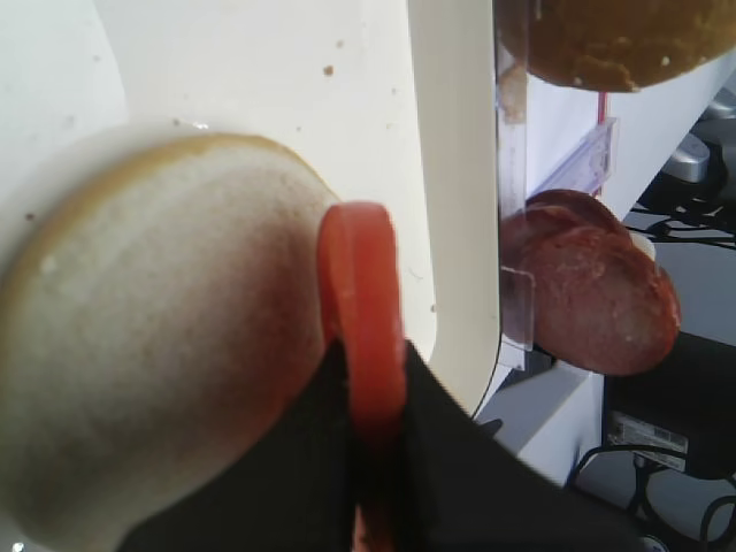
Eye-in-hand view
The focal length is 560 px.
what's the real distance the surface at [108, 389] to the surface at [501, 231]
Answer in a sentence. The distance is about 14.4 centimetres.
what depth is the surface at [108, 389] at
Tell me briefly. Roughly 10.3 centimetres from the viewpoint.
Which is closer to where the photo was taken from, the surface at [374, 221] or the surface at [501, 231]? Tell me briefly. Closer: the surface at [374, 221]
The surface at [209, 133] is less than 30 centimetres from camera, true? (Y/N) Y.
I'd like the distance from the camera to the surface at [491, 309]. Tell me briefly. Close to 21.9 centimetres.
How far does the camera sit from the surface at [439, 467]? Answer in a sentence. I'd estimate 7.0 centimetres.
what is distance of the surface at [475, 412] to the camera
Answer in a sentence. It's about 22.5 centimetres away.
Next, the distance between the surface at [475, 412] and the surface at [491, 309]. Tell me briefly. ~4.2 centimetres
